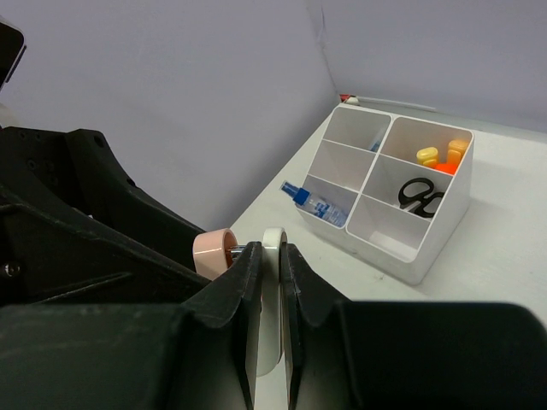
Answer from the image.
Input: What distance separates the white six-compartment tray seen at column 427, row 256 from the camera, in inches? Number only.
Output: 16
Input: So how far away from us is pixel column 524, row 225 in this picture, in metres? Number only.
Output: 0.41
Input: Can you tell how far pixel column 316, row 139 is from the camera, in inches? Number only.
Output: 26
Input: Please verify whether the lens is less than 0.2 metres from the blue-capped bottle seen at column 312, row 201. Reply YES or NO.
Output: NO
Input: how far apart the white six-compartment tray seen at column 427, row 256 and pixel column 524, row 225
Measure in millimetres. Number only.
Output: 130
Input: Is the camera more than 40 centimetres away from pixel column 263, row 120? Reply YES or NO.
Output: YES
